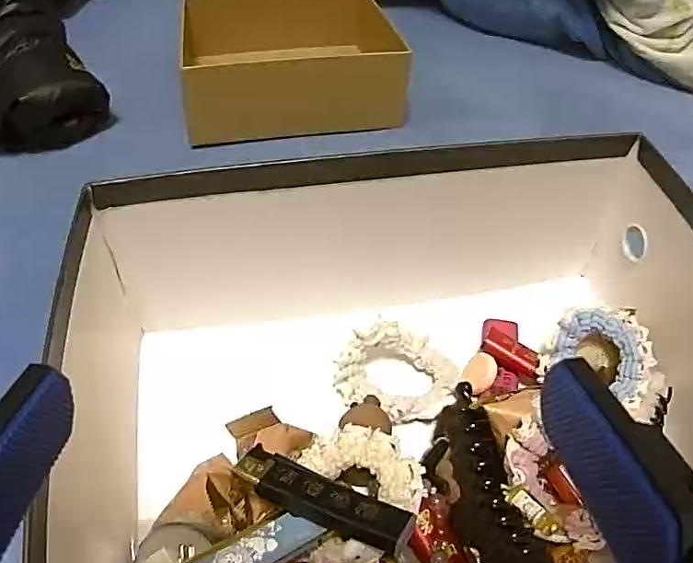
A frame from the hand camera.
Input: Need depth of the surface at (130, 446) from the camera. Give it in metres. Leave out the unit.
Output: 0.273
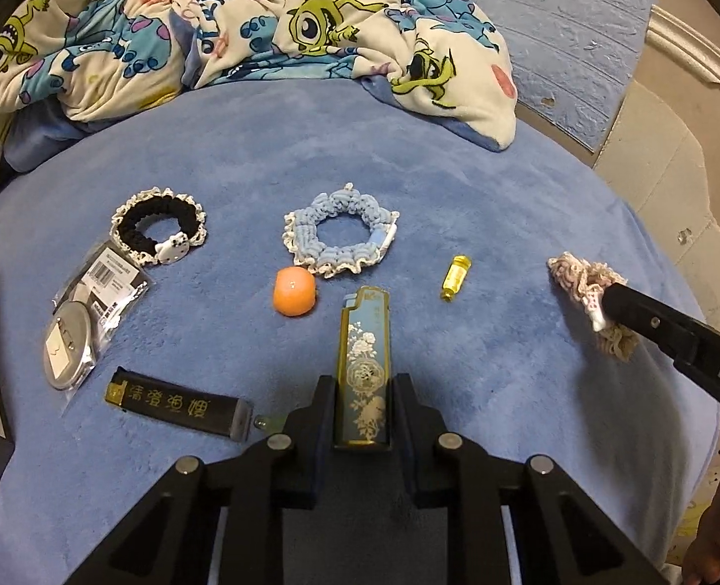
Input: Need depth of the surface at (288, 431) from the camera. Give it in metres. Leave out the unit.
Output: 0.082
